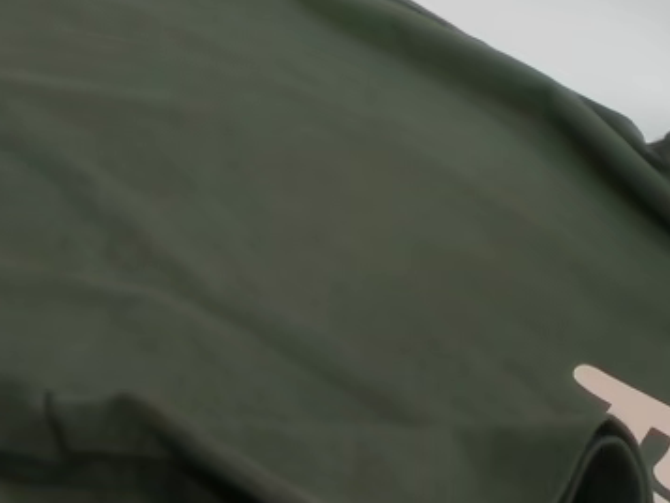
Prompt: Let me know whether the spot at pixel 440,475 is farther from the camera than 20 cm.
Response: Yes

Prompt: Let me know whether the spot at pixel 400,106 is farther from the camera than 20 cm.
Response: Yes

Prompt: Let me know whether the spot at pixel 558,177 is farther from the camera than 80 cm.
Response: No

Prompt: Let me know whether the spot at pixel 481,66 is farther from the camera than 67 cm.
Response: No

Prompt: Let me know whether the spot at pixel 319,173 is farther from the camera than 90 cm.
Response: No

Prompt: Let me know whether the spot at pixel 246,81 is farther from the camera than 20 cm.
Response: Yes

